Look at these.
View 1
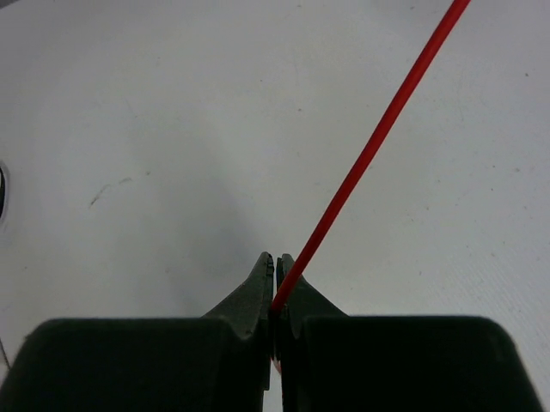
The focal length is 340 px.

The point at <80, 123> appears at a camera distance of 32.5 cm.
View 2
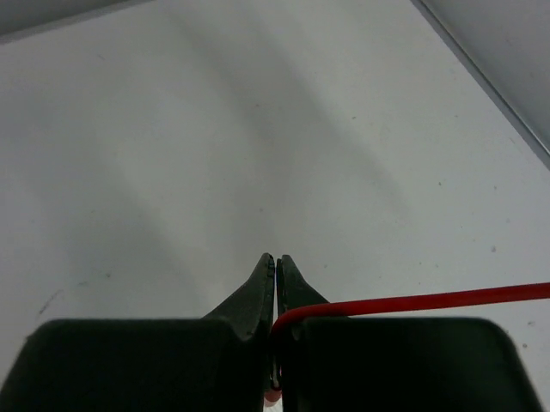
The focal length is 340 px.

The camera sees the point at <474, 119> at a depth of 44.9 cm.
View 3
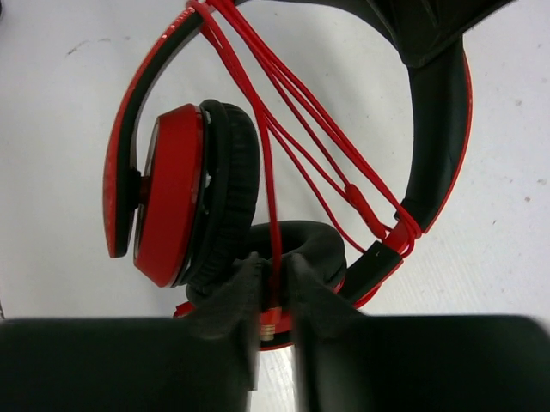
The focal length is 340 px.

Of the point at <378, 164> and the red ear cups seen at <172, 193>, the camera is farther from the point at <378, 164>.
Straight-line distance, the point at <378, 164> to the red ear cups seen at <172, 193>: 24.7 cm.
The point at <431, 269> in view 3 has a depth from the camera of 32.1 cm.
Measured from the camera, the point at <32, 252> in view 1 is 29.4 cm away.
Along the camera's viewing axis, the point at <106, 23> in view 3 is 33.9 cm out.
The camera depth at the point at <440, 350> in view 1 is 3.2 cm.
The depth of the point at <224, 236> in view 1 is 29.2 cm.
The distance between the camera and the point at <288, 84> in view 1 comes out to 32.8 cm.
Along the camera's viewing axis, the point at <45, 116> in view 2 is 32.6 cm out.
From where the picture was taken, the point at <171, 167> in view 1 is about 31.0 cm away.
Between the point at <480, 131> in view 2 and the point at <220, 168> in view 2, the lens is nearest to the point at <220, 168> in view 2.
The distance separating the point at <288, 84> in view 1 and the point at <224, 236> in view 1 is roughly 15.9 cm.
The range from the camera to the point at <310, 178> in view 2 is 36.8 cm.
